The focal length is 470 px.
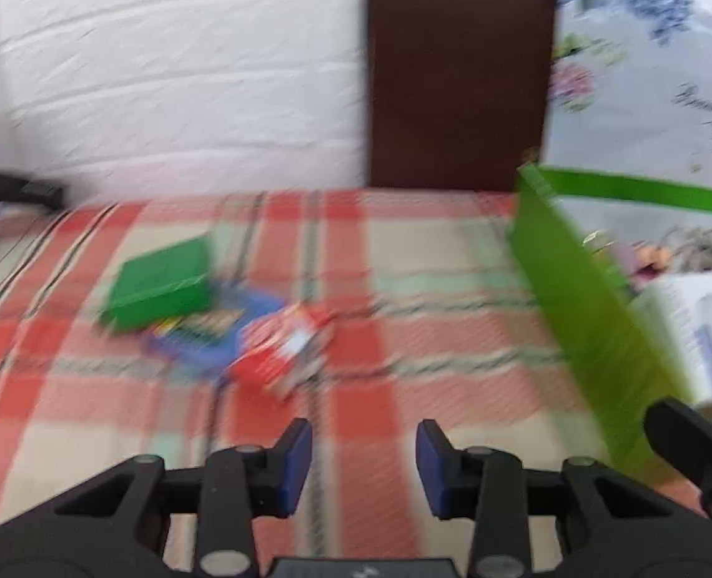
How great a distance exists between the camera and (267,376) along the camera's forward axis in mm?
209

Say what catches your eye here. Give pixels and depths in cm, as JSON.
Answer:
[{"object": "flat blue printed packet", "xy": [206, 337], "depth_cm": 22.9}]

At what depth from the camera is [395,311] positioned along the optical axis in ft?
0.886

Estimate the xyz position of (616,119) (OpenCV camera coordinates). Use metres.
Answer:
(0.252, -0.170, 0.381)

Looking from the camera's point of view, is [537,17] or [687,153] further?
[687,153]

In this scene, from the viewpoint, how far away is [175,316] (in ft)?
0.777

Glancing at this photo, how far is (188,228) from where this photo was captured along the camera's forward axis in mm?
352

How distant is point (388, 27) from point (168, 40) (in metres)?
0.188

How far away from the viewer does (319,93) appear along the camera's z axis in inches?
15.16

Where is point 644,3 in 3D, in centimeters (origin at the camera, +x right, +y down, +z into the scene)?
(26.7, -27.5, 31.2)

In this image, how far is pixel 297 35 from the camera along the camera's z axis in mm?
353

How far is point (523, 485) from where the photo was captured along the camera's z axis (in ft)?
0.273

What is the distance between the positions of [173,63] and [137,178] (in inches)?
4.71

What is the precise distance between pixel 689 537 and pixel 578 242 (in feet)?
0.619

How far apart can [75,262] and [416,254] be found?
0.840ft

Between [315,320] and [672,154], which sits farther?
[672,154]

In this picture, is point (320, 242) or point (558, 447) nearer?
point (558, 447)

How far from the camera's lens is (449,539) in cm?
15.9
